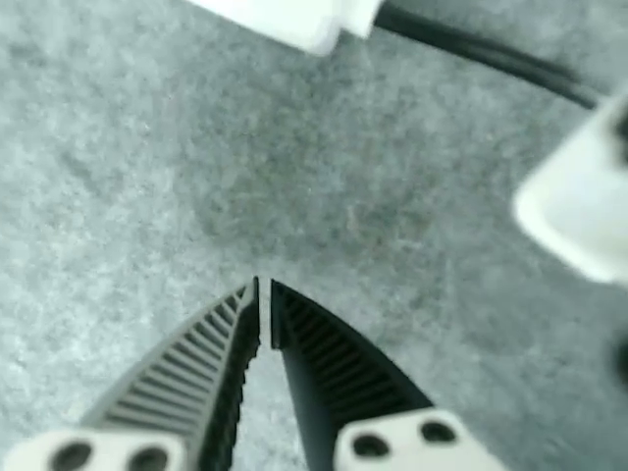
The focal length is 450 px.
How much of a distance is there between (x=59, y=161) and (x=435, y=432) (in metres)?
0.131

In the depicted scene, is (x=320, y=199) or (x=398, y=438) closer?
(x=398, y=438)

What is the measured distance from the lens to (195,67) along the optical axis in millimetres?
126

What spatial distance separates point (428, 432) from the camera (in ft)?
0.251

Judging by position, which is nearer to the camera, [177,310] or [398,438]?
[398,438]

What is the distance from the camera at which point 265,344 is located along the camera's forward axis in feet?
0.469

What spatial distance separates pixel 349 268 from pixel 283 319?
32 mm

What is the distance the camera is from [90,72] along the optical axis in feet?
0.428

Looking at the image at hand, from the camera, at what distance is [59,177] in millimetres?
142

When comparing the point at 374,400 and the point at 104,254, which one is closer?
the point at 374,400

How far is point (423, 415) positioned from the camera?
7.8 centimetres

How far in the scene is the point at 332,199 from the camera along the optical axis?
13.2cm

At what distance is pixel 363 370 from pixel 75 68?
117mm

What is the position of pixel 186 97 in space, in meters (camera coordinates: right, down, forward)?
(-0.034, -0.039, 0.129)

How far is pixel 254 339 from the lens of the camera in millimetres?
117

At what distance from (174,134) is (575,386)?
14.3 cm

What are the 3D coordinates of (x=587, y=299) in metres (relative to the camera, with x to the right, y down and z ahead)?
(0.081, 0.019, 0.128)

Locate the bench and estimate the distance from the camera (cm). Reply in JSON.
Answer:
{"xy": [146, 147], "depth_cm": 13.5}
